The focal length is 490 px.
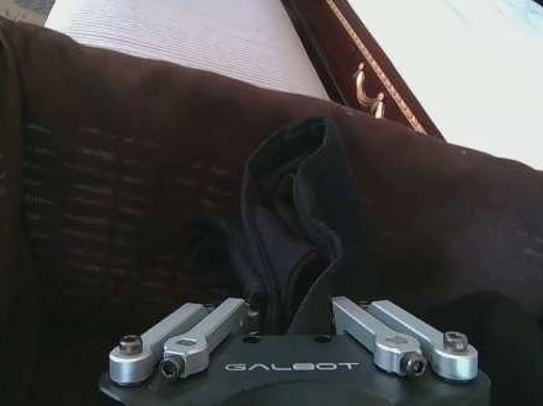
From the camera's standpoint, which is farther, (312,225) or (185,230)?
(185,230)

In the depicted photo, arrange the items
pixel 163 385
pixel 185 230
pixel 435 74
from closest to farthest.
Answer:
pixel 163 385
pixel 185 230
pixel 435 74

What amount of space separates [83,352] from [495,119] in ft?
1.546

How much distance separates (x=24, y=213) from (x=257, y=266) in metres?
0.119

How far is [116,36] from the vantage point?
71.4 centimetres

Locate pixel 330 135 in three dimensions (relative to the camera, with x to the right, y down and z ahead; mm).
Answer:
(26, -30, 218)

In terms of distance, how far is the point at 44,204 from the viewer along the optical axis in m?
0.234

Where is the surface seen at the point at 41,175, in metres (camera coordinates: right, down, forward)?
(-0.110, -0.013, 0.228)

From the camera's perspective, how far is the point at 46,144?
210 millimetres

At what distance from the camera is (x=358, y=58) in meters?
0.909

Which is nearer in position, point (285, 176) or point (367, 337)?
point (367, 337)

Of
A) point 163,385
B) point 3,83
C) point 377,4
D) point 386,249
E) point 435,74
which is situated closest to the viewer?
point 163,385

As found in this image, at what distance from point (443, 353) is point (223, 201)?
0.150m

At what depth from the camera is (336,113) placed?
0.842 ft

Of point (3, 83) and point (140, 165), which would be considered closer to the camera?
point (3, 83)

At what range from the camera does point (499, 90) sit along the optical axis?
1.800ft

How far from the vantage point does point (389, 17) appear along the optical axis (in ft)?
2.559

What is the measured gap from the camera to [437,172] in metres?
0.280

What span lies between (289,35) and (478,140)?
564 millimetres

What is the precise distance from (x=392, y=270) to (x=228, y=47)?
24.33 inches

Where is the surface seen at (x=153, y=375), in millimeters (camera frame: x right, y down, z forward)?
(-31, 46, 130)

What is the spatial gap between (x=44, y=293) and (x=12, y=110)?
12.4cm

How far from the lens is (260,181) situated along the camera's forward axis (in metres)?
0.217
